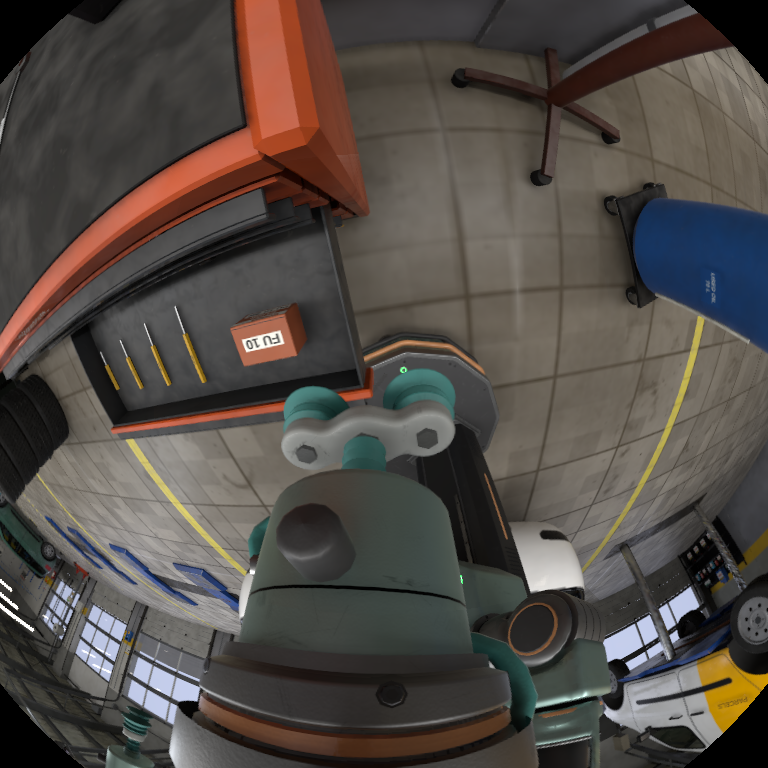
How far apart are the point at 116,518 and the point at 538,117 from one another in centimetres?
426.8

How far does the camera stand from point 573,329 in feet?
3.38

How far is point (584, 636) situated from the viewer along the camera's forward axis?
0.17m

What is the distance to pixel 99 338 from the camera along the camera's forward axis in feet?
1.57

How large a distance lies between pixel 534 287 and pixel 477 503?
79.3cm

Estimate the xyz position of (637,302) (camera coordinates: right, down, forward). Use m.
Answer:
(1.051, -0.338, 0.863)

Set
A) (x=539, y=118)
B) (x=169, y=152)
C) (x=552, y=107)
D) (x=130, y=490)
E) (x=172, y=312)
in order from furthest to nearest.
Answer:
(x=130, y=490) → (x=539, y=118) → (x=552, y=107) → (x=172, y=312) → (x=169, y=152)

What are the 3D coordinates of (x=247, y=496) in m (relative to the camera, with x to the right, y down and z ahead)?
(-0.807, 0.665, 1.519)

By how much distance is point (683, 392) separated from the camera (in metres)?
1.21

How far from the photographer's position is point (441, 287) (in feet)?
3.17

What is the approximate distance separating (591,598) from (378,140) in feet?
22.46

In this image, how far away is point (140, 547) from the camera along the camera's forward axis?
220.1 centimetres

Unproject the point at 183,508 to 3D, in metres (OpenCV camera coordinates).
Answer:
(-1.451, 0.901, 1.645)

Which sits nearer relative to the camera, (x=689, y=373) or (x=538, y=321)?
(x=538, y=321)

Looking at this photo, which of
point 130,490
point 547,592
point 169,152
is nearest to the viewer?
point 169,152

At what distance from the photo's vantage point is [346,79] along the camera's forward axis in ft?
1.92

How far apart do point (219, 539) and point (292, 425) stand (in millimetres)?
2444

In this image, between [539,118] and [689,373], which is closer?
[539,118]

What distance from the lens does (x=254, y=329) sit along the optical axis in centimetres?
41.9

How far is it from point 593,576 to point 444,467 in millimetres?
4067

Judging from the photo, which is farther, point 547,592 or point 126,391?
point 126,391

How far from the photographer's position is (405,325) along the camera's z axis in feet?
3.39

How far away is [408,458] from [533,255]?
0.86 meters
